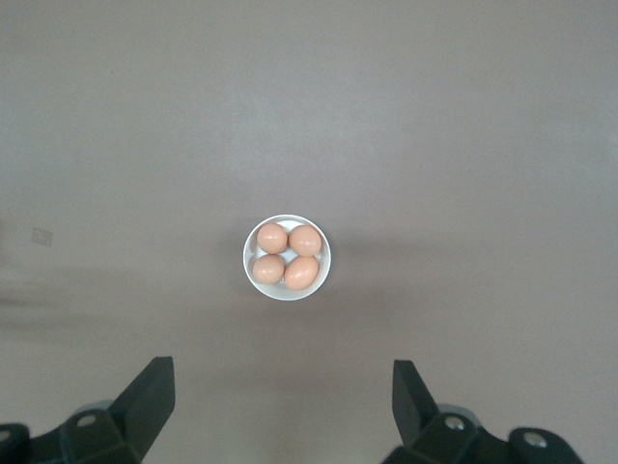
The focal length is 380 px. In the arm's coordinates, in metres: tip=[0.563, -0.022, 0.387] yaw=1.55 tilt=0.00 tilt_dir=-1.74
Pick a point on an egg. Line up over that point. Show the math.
Egg: pixel (305, 241)
Where the gripper would land: (302, 249)
Offset right in the picture ≈ 0.004 m
Offset up in the picture ≈ 0.010 m
Picture right, in the arm's axes = (cos(yaw), sin(yaw)) = (cos(1.55), sin(1.55)) = (0.021, 1.000)
Picture up, in the arm's axes = (-sin(yaw), cos(yaw)) = (-1.000, 0.021)
Move = offset right × picture right + offset up × picture up = 0.004 × (0.021, 1.000) + 0.010 × (-1.000, 0.021) = (-0.010, 0.004) m
New position = tip + move = (0.563, -0.022) + (-0.010, 0.004) = (0.553, -0.018) m
Distance to move = √((-0.010)² + 0.004²) = 0.011 m
Lined up to begin with (within 0.02 m)? 0.011 < 0.02, so yes
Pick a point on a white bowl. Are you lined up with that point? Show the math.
White bowl: pixel (277, 290)
Where the gripper would land: (302, 249)
Offset right in the picture ≈ -0.036 m
Offset up in the picture ≈ -0.060 m
Picture right, in the arm's axes = (cos(yaw), sin(yaw)) = (cos(1.55), sin(1.55)) = (0.021, 1.000)
Picture up, in the arm's axes = (-sin(yaw), cos(yaw)) = (-1.000, 0.021)
Move = offset right × picture right + offset up × picture up = -0.036 × (0.021, 1.000) + (-0.060) × (-1.000, 0.021) = (0.059, -0.037) m
New position = tip + move = (0.563, -0.022) + (0.059, -0.037) = (0.622, -0.059) m
Distance to move = √(0.059² + (-0.037)²) = 0.070 m
Lined up (within 0.02 m)? 0.070 ≥ 0.02, so no
